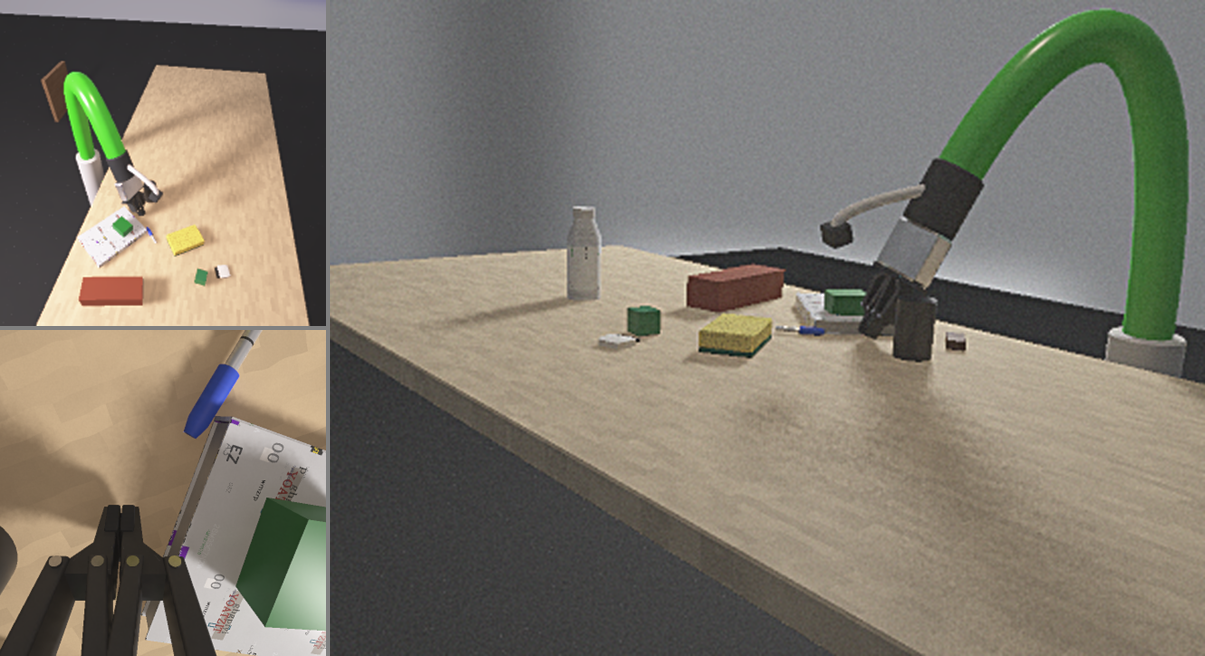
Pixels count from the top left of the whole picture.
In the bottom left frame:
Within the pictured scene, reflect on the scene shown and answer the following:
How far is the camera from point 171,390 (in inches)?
4.46

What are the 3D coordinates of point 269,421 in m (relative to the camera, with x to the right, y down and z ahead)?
(0.052, -0.035, 0.127)

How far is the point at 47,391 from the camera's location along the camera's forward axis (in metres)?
0.10

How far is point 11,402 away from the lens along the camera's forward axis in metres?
0.10

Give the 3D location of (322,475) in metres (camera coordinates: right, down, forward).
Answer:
(0.073, -0.008, 0.121)

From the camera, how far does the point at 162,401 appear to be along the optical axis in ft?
0.37

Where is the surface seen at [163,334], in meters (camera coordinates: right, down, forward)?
(0.000, -0.067, 0.106)

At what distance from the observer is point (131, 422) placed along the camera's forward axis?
0.11 metres

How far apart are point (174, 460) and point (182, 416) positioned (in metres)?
0.02

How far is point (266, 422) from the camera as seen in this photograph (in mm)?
127

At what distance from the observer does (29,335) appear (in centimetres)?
9.6

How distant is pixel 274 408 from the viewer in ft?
0.41

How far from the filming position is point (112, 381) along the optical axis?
0.351ft
